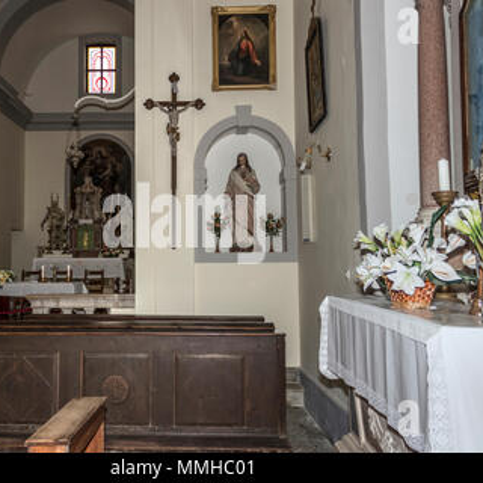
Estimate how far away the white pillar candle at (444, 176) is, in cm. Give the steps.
Opposite edges: (442, 158), (444, 191)
Physical span ≈ 17.4 cm
Apparent span = √((444 − 442)² + (191 − 158)²) = 33 px
Focal length ≈ 520 px
Depth = focal length × physical span ÷ apparent span = 520 × 17.4 ÷ 33 = 274.2 cm
